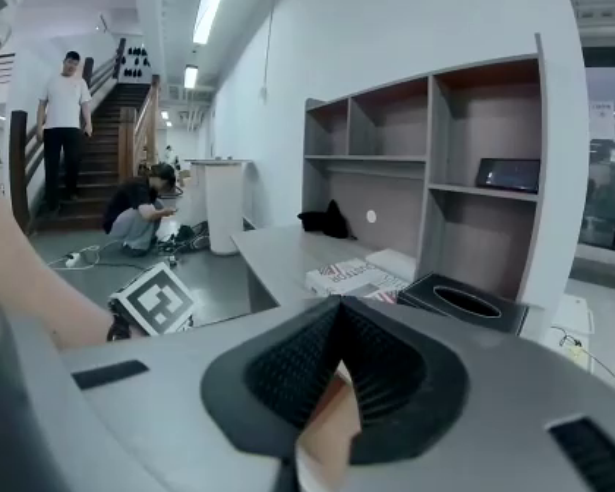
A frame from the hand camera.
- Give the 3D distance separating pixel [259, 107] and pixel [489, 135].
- 1.86 meters
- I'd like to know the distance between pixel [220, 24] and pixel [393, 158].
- 3.38 meters
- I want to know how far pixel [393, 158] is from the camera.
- 0.54 meters
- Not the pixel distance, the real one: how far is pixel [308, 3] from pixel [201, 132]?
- 4.11 meters
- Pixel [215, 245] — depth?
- 1.81 meters
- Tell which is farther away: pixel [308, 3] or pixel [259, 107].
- Pixel [259, 107]
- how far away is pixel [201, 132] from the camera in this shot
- 4.19 meters
